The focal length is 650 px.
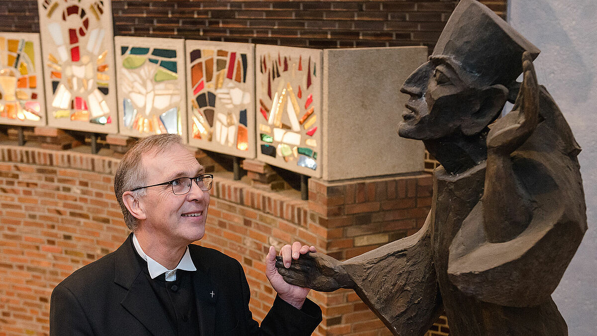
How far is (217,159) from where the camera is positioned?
525 centimetres

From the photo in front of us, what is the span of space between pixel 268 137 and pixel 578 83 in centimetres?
207

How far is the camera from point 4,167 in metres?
6.00

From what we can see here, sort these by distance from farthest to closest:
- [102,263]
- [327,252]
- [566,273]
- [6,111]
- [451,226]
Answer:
[6,111], [327,252], [566,273], [102,263], [451,226]

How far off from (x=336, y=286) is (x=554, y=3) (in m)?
2.05

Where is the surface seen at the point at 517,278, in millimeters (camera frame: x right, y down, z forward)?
(528, 266, 1557)

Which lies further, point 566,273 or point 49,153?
point 49,153

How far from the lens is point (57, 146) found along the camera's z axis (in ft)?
19.4

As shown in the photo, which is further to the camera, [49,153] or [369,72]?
[49,153]

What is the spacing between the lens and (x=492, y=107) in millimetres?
1704

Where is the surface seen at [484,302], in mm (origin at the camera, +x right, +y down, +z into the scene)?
(503, 362, 1742)

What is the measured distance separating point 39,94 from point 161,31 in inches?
54.3

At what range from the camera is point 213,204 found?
4996mm

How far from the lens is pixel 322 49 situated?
4.26 m

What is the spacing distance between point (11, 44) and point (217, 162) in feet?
7.73

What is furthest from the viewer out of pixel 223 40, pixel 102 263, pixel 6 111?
pixel 6 111

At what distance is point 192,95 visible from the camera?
505cm

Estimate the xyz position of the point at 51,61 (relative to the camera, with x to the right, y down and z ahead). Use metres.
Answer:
(-2.23, -0.96, 5.83)

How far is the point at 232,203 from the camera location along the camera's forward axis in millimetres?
4832

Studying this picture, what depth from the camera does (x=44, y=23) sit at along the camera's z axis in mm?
5879

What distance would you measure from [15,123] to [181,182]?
4.30m

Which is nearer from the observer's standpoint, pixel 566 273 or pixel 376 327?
pixel 566 273

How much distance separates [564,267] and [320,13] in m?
3.21
